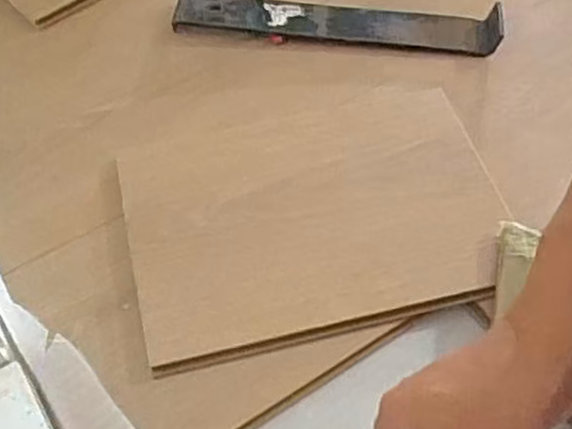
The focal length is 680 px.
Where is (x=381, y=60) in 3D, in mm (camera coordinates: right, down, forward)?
(92, -149, 664)

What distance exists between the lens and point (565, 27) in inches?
27.58

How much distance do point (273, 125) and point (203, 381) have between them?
242 millimetres

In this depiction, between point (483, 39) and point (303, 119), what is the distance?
206 mm

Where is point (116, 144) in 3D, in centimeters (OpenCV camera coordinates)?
(-15.1, -6.2, 60.1)

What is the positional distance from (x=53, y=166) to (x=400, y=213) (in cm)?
30.2

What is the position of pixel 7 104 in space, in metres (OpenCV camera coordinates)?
(-0.262, -0.104, 0.632)

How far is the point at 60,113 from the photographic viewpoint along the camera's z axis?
629 mm

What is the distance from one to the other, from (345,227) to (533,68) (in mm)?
269

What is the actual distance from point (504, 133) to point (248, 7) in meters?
0.280

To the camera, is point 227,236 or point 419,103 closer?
point 227,236

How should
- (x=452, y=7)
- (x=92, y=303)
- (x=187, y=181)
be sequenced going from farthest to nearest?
(x=452, y=7)
(x=187, y=181)
(x=92, y=303)

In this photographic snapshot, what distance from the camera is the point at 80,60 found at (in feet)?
2.180

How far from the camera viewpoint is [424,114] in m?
0.624

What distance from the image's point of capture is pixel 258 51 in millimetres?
670

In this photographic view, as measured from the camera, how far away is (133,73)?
2.165 feet

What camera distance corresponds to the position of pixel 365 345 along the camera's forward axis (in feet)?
1.660

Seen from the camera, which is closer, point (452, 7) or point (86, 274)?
point (86, 274)

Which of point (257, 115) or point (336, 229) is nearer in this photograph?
point (336, 229)

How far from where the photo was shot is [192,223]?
1.817 ft

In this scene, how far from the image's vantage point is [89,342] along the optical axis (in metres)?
0.499

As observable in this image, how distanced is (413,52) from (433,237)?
0.709 feet

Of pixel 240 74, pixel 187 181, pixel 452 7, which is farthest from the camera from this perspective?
pixel 452 7
